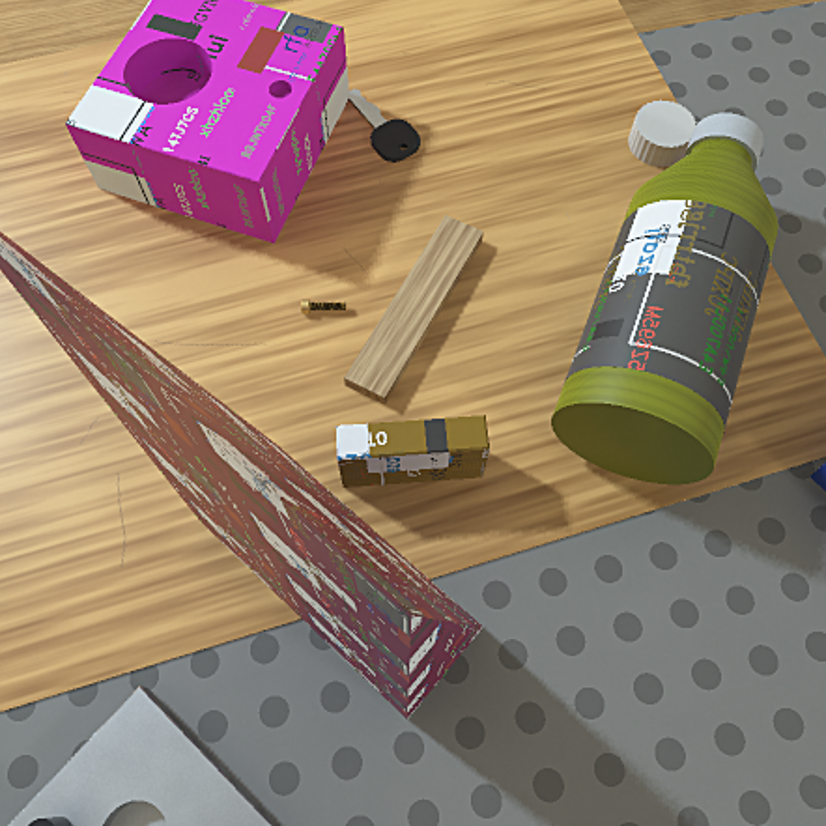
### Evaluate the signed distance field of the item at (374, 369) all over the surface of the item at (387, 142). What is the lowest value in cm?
4.2

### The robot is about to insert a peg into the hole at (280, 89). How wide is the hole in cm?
1.0

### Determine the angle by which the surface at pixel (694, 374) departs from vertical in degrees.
70

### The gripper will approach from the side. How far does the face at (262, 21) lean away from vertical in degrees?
90

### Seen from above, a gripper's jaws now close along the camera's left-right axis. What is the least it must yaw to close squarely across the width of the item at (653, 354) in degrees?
21

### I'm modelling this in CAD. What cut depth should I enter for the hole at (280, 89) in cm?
0.5

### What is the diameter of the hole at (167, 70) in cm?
3.9

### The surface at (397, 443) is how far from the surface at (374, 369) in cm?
5.1

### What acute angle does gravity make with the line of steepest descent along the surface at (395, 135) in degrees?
88

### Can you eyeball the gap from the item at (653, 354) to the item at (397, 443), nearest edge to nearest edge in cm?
2.5

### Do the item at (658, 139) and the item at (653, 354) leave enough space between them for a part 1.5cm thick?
no

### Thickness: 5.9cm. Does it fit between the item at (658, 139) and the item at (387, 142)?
yes

